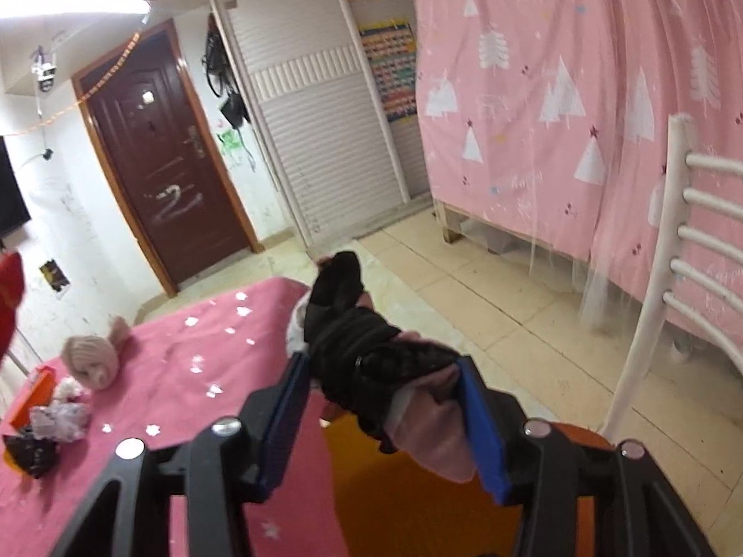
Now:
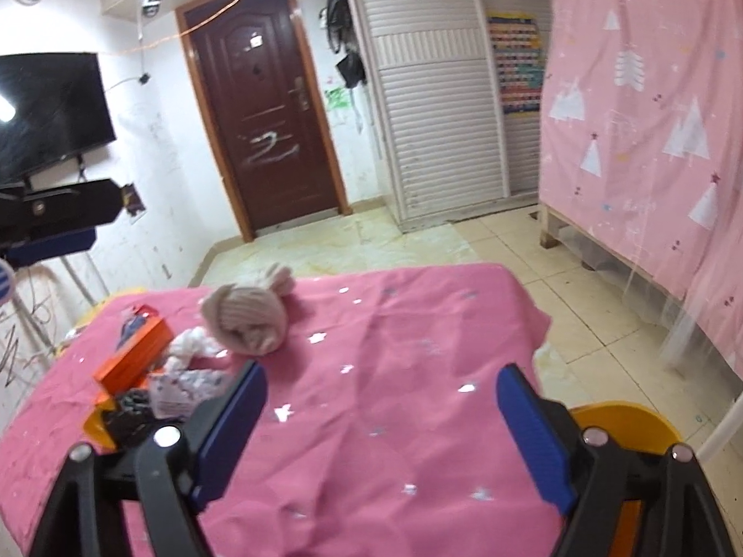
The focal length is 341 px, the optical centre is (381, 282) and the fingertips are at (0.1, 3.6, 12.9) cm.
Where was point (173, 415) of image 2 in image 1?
[44, 436]
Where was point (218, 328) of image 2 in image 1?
[73, 371]
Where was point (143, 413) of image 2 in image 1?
[30, 437]
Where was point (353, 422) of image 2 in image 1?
[139, 426]
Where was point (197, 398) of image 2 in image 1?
[58, 422]
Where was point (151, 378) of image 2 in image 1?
[30, 411]
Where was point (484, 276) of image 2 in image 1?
[261, 291]
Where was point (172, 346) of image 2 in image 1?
[55, 392]
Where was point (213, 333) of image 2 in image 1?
[73, 376]
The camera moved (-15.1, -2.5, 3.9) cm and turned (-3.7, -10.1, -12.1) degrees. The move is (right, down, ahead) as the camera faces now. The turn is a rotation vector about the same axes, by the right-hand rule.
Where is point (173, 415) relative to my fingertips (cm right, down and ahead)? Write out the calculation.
Same point in image 1: (44, 436)
Lens distortion: too large to triangulate
Depth ≈ 18.0 cm
Right of the camera ≈ -13.7 cm
Down from the camera ≈ 8.8 cm
Offset = (right, down, depth) - fingertips = (-13.7, 8.8, 18.0) - (0.1, 3.6, 12.9) = (-13.8, 5.2, 5.1) cm
Is that point where the fingertips would close? no
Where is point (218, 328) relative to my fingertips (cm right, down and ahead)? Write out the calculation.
Same point in image 1: (73, 371)
Lens distortion: too large to triangulate
Depth ≈ 24.7 cm
Right of the camera ≈ -13.0 cm
Down from the camera ≈ 3.7 cm
Offset = (right, down, depth) - fingertips = (-13.0, 3.7, 24.7) - (0.1, 3.6, 12.9) = (-13.1, 0.1, 11.8) cm
Is that point where the fingertips would close? no
